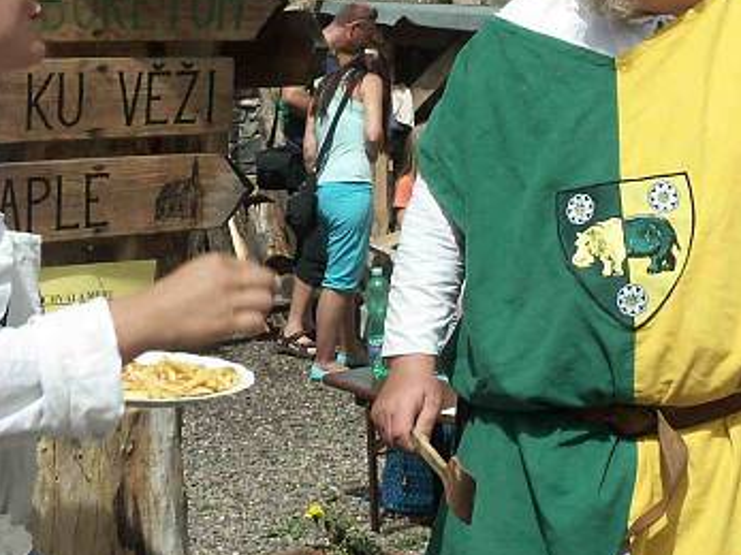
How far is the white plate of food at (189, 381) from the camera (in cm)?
338.5
